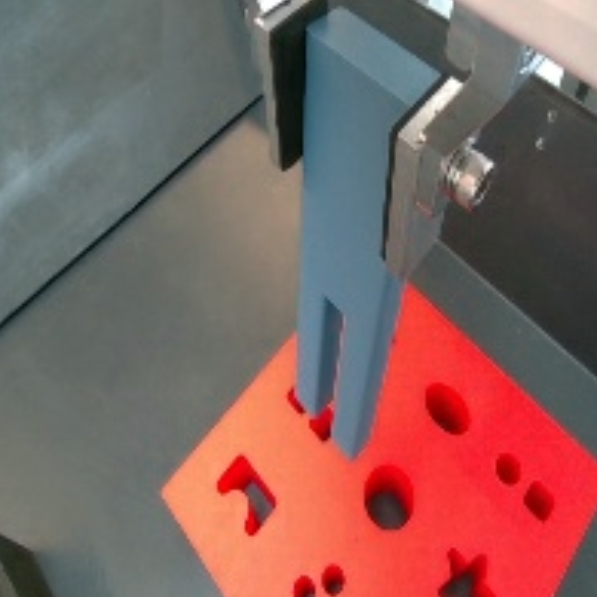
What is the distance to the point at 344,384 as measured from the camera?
19.5 cm

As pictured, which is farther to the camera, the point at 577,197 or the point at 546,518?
the point at 577,197

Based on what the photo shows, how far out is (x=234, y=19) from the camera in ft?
1.896

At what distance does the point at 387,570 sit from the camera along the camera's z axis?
1.024 feet

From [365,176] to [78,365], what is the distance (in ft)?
1.312

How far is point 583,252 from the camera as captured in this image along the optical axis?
1.236 ft

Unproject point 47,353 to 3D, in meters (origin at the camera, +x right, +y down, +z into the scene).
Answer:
(-0.238, 0.039, 0.466)

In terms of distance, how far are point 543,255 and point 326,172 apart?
1.071ft

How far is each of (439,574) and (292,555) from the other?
97 millimetres

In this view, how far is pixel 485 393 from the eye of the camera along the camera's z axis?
1.169 feet

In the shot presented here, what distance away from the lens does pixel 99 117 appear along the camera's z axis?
0.517 meters

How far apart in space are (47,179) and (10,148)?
0.038 meters

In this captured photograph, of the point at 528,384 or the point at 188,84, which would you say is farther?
the point at 188,84

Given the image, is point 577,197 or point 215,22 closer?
point 577,197

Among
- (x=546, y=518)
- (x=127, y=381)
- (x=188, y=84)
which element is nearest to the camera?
(x=546, y=518)

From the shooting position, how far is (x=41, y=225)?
49.5 cm

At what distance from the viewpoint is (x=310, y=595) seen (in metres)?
0.333

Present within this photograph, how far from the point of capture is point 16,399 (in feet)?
1.471

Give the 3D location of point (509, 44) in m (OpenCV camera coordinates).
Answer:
(0.041, -0.037, 0.089)

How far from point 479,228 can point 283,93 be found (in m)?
0.352

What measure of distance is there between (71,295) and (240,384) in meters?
0.195

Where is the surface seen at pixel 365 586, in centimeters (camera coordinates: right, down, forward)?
(4.4, 14.1, 31.0)

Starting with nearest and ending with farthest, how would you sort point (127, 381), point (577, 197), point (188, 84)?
point (577, 197) < point (127, 381) < point (188, 84)
